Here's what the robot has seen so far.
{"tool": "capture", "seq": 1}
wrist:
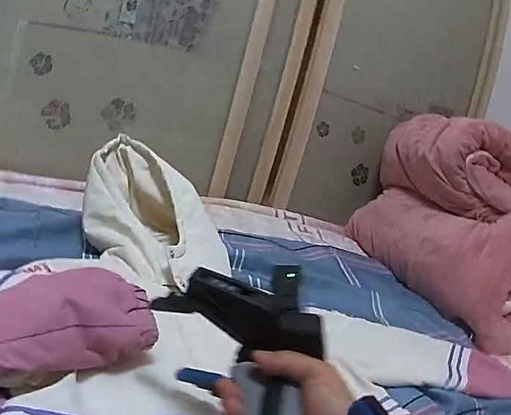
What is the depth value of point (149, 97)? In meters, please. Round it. 1.16
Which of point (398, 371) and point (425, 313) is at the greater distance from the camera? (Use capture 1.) point (425, 313)
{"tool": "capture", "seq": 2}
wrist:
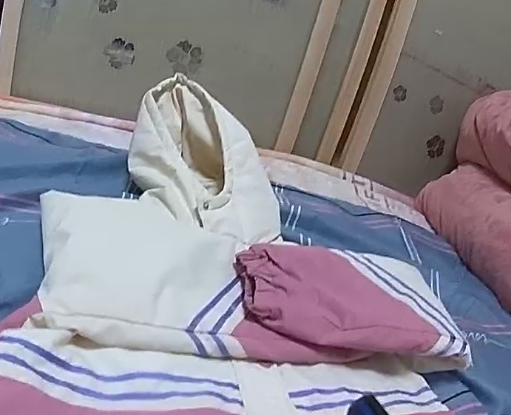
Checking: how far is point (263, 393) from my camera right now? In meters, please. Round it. 0.42
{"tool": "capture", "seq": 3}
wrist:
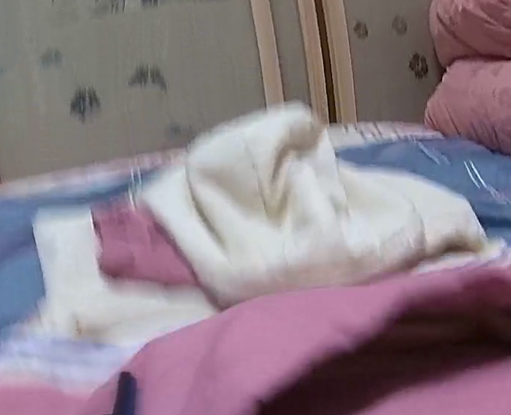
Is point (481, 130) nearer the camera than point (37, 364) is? No
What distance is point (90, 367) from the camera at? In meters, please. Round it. 0.29
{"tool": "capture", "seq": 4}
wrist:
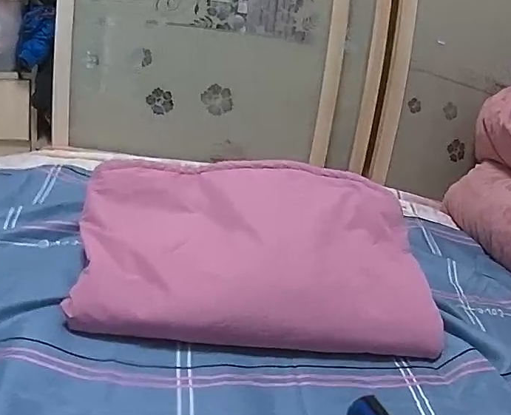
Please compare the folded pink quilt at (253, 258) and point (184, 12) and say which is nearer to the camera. folded pink quilt at (253, 258)
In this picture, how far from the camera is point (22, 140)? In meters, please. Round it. 1.28
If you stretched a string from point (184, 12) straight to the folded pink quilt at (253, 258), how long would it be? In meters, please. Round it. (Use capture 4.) 0.88
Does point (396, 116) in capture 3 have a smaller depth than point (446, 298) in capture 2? No
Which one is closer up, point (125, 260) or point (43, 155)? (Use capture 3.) point (125, 260)
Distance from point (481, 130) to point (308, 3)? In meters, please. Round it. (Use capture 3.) 0.58
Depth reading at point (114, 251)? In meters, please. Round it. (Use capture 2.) 0.47
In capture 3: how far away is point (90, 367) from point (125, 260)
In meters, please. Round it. 0.11
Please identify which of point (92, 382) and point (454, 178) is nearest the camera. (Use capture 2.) point (92, 382)
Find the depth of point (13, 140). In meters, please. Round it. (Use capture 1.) 1.04
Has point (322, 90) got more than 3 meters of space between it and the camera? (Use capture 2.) No
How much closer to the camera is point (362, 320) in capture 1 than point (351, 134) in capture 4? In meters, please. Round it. 0.64
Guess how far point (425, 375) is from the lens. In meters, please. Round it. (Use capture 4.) 0.58
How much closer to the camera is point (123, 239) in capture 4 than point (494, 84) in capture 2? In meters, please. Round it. 0.78
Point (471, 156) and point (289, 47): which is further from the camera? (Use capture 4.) point (471, 156)
